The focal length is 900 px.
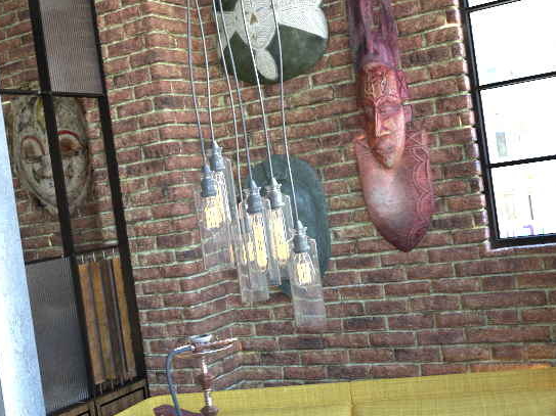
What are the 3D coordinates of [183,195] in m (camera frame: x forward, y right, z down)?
(3.85, -0.40, -0.05)

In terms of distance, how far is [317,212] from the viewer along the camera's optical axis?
388cm

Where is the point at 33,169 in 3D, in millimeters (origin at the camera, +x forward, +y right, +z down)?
(4483, -1240, -202)

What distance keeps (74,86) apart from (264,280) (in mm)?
1832

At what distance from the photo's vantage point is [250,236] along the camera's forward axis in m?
2.25

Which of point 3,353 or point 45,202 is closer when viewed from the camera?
point 3,353

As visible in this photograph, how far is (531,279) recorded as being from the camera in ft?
11.9

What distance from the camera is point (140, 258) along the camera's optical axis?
391cm

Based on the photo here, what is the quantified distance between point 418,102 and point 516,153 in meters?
0.42

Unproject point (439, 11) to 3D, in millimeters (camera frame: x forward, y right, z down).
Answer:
(3691, 611, -762)

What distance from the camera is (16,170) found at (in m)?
4.59

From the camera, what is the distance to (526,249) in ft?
11.9

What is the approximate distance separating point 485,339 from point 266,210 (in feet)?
5.69

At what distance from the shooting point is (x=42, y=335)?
11.1 ft

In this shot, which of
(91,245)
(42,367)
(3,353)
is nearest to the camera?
(3,353)

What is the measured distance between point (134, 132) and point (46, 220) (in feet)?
3.25

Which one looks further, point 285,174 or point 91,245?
point 91,245

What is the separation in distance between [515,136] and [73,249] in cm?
179

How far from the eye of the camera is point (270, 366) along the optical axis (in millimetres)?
4106

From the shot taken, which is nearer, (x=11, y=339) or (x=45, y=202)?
(x=11, y=339)

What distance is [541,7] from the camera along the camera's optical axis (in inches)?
144

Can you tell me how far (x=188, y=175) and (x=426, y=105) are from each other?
1.01m

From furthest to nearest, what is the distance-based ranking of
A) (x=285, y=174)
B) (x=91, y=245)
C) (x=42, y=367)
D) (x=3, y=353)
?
(x=91, y=245)
(x=285, y=174)
(x=42, y=367)
(x=3, y=353)
